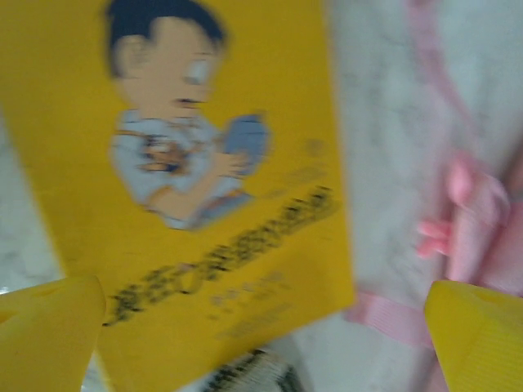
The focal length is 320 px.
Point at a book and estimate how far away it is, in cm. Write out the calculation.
Position in the image: (173, 124)
Edge pixels: (38, 201), (342, 167)
Size in pixels = √((342 - 38)² + (201 - 167)²) = 306 px
Actual size ≈ 14.3 cm
Distance from the camera = focal length · actual size / size in pixels = 320 · 14.3 / 306 = 15.0 cm
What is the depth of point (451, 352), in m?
0.08
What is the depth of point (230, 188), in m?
0.15
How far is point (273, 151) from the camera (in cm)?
16.0
